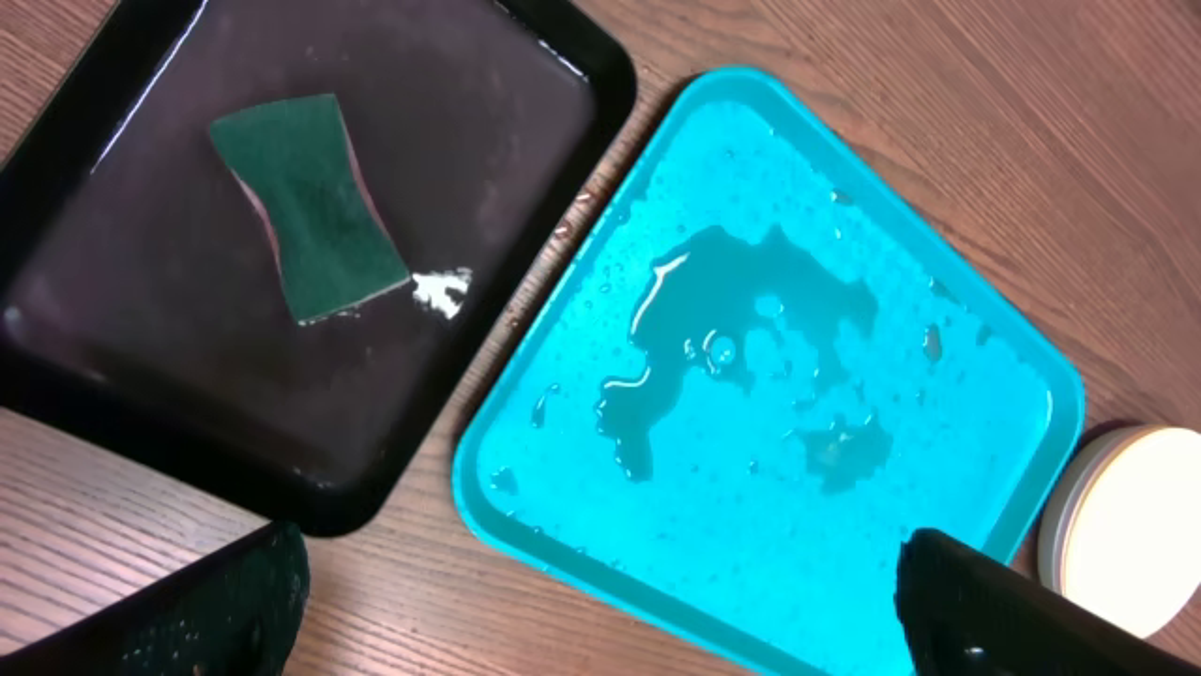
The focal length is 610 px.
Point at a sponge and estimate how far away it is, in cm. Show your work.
Location: (282, 141)
Endpoints: (268, 104), (353, 305)
Apparent size = sqrt((353 - 268)^2 + (305 - 104)^2) = 218 px
Actual size: about 8.9 cm
Depth = focal length * actual size / apparent size = 610 * 8.9 / 218 = 24.9 cm
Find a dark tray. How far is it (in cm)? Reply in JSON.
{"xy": [160, 357], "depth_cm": 27.6}
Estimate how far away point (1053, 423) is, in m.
0.470
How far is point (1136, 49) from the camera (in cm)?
45.3
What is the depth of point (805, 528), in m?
0.408
